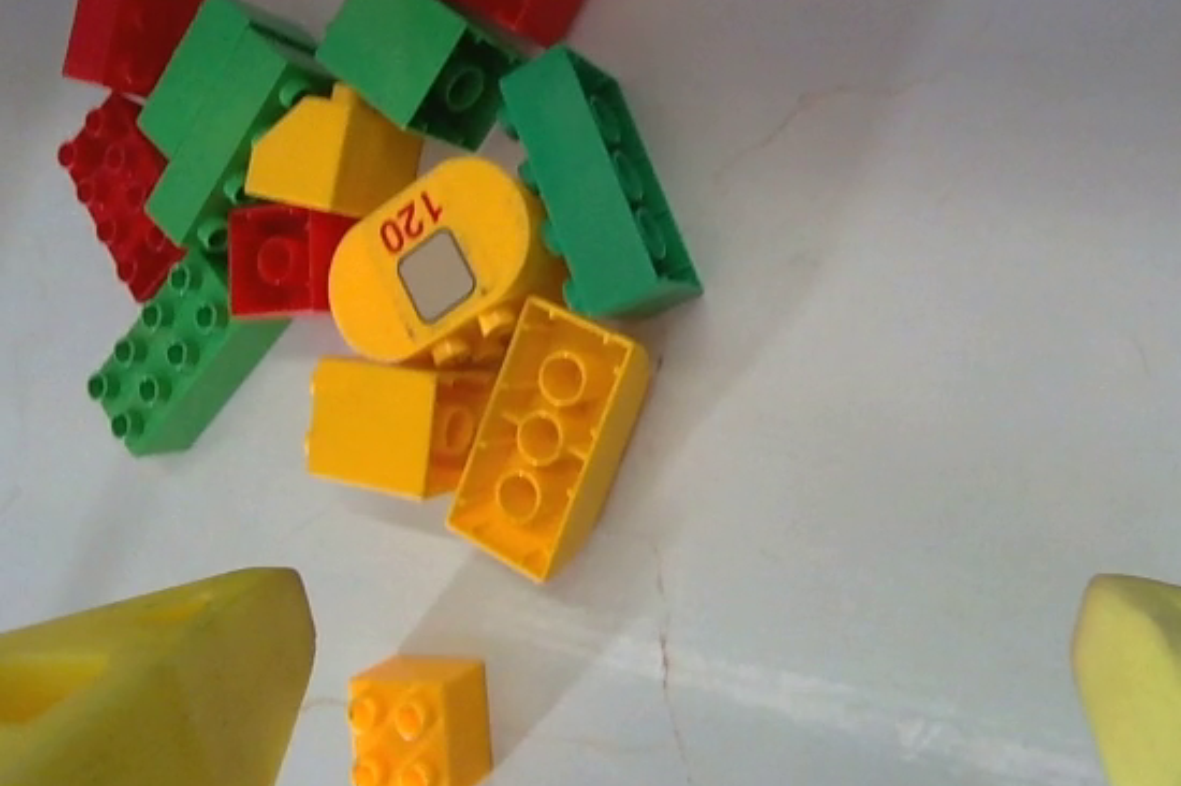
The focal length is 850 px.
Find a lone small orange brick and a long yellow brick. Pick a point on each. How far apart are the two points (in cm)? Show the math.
Lone small orange brick: pixel (419, 726), depth: about 21.8 cm
Long yellow brick: pixel (548, 437), depth: about 21.3 cm
Difference in the image plane: about 8.4 cm
Depth difference = 21.8 - 21.3 = 0.5 cm
Straight-line distance = sqrt(difference in the image plane^2 + depth difference^2) = sqrt(8.4^2 + 0.5^2) = 8.4 cm
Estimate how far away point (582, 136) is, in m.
0.196
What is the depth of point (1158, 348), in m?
0.180
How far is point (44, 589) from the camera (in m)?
0.303
